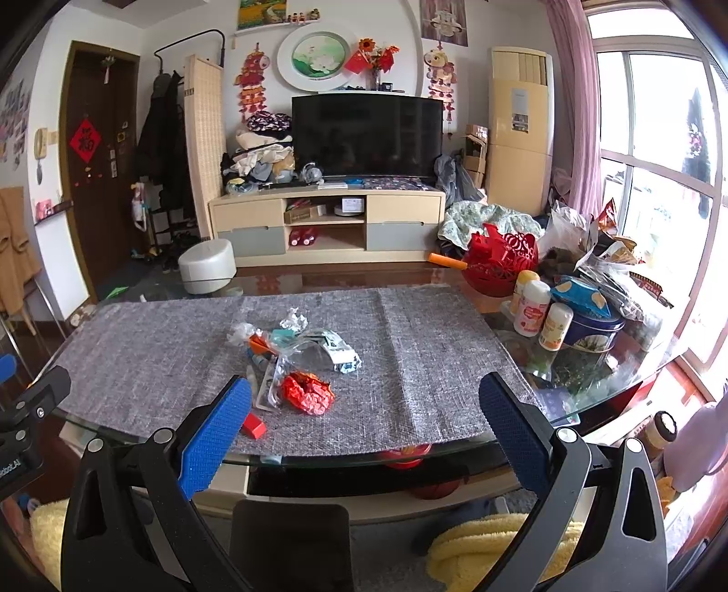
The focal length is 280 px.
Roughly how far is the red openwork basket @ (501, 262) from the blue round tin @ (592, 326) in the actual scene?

About 249 mm.

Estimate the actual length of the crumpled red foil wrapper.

About 72 mm.

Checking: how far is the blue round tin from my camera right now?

Roughly 401 mm from the viewpoint.

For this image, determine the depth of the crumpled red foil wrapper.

Maybe 345 mm.

